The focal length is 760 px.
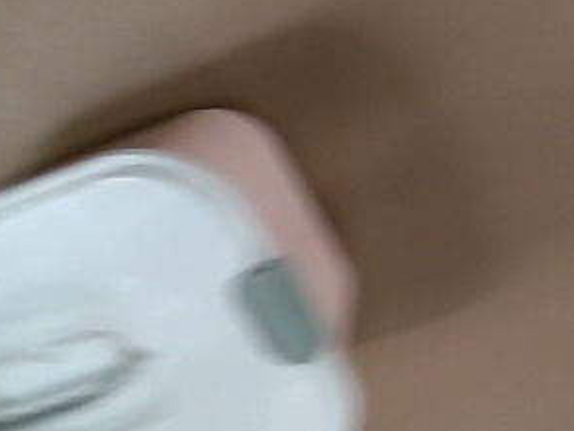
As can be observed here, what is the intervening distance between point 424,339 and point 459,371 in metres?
0.043

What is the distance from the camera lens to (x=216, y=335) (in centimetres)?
45.8

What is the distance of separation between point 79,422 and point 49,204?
0.537ft

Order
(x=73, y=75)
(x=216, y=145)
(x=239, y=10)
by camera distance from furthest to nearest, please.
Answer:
(x=73, y=75), (x=239, y=10), (x=216, y=145)

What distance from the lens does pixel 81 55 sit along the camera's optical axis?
1.853 ft

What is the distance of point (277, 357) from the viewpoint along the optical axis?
0.454m

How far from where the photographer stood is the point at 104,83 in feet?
1.874

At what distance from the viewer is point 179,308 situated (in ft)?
1.491

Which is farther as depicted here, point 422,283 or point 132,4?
point 422,283

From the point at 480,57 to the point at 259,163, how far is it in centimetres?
16.3

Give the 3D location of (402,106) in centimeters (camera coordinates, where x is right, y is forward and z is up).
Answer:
(8.1, 52.2, 7.6)

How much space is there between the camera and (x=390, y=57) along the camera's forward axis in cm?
50.6

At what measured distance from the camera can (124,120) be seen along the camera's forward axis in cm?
58.3

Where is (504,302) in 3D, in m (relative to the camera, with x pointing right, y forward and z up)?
(0.170, 0.581, -0.069)

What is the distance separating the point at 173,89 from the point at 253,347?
207 mm

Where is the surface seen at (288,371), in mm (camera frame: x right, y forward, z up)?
(3, 457, -91)

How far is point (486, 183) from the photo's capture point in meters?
0.534

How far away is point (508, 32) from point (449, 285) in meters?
0.206

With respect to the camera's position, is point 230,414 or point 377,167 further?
point 377,167

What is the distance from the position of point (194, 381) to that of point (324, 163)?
179 millimetres

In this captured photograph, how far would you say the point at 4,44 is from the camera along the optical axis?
575 millimetres

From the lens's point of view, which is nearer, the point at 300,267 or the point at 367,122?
the point at 300,267

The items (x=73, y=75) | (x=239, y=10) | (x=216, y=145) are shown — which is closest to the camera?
(x=216, y=145)
